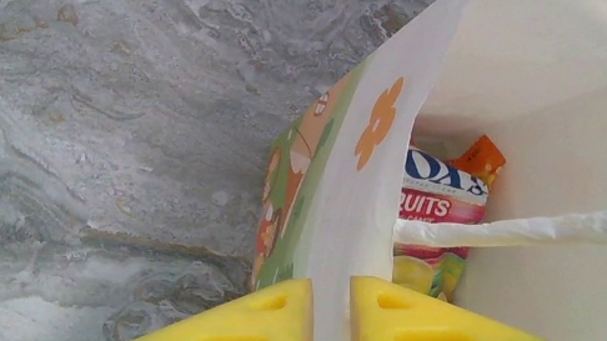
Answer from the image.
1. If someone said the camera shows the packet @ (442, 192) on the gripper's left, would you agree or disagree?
disagree
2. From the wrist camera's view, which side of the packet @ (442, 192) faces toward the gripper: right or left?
left
